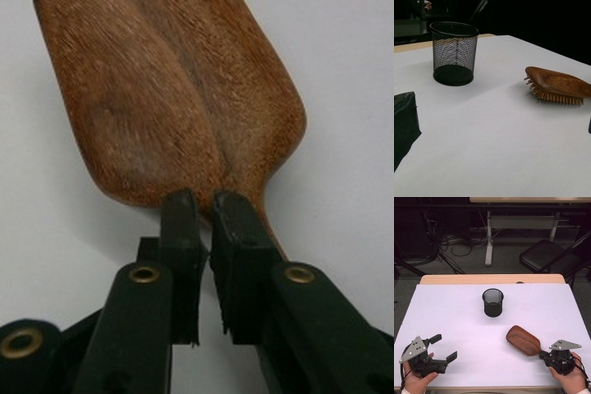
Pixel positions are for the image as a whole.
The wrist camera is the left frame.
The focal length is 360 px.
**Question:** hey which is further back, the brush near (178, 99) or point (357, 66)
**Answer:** point (357, 66)

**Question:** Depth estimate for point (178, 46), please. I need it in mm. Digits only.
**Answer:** 125

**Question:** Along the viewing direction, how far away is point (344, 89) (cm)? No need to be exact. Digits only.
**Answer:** 18

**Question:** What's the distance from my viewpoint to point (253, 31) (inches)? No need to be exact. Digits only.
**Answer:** 5

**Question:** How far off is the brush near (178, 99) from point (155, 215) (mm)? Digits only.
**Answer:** 50

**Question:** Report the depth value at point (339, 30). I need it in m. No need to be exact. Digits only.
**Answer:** 0.20

